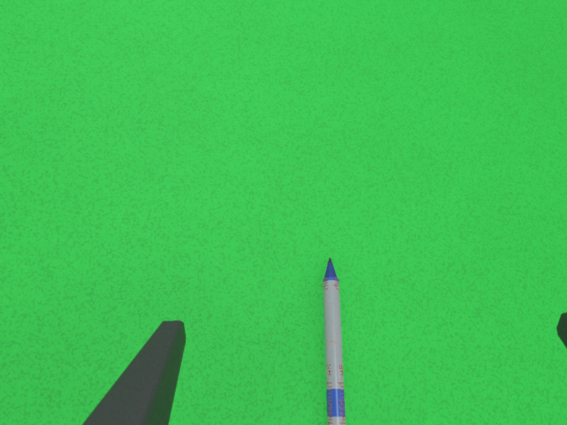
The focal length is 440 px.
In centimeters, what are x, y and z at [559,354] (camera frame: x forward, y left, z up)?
(23.1, -14.3, -7.4)

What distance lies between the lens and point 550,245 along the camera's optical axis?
0.257 metres

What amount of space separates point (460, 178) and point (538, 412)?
129 millimetres

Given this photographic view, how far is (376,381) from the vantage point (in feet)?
0.679

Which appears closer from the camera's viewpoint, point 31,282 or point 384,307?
point 31,282

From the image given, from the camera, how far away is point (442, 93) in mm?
289

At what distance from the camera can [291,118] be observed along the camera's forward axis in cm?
25.8

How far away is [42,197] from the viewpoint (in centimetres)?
21.1

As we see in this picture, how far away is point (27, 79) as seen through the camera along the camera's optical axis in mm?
234

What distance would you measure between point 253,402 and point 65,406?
7.6 centimetres

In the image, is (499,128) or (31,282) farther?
(499,128)

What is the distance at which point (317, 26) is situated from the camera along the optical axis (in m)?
0.291

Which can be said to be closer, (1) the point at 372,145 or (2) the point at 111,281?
(2) the point at 111,281

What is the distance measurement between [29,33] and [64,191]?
0.332ft

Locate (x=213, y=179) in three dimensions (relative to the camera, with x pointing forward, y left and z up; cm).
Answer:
(23.2, 3.7, 1.7)

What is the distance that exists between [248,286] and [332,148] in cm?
9.5

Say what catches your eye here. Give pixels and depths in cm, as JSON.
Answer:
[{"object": "pen", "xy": [333, 348], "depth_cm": 20.1}]

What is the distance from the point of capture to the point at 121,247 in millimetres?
209
